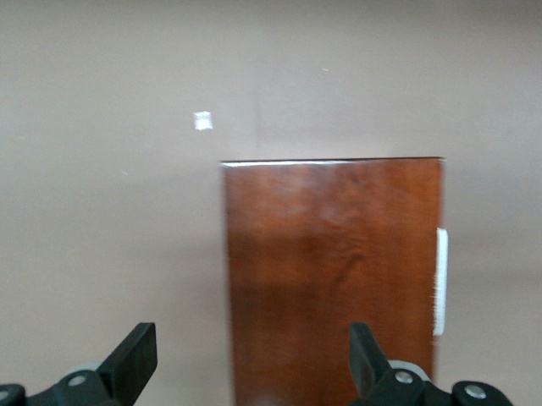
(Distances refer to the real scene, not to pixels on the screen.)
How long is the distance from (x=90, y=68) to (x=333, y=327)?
56.3 cm

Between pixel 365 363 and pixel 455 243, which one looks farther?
pixel 455 243

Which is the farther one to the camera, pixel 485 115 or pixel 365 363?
pixel 485 115

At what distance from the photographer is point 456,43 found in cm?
56.1

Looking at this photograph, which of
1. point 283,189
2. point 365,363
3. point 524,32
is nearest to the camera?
point 365,363

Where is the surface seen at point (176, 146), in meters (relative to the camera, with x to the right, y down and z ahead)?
(-0.169, -0.105, 0.571)

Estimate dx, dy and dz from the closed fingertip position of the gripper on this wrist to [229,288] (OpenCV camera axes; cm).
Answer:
(-4.1, 3.5, 22.3)

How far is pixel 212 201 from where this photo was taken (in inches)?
23.01

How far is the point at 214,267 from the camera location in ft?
1.965

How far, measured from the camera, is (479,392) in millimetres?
93

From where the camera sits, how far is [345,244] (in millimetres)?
385

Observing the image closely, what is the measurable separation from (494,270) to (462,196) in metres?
0.156

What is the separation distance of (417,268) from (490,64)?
1.378 ft

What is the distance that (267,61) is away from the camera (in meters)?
0.557

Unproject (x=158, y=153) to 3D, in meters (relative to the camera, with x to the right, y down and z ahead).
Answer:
(-0.200, -0.093, 0.572)

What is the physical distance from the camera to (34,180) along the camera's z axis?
1.875 ft

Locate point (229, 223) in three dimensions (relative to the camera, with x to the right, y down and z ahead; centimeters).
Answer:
(-5.1, 2.0, 37.7)

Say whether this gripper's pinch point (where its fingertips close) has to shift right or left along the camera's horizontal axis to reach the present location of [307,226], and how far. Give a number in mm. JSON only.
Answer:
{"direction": "right", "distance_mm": 50}

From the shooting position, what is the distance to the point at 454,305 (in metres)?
0.619

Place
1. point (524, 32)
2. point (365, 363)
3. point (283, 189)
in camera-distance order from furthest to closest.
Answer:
point (524, 32), point (283, 189), point (365, 363)

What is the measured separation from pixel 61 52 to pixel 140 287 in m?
0.425

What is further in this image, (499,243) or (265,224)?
(499,243)

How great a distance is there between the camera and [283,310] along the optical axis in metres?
0.392

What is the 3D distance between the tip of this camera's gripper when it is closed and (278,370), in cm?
27.6

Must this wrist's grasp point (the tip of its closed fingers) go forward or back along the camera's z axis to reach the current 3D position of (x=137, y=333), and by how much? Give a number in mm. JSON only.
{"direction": "back", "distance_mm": 28}

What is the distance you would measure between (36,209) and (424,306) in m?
0.642

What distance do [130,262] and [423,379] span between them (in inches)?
22.82
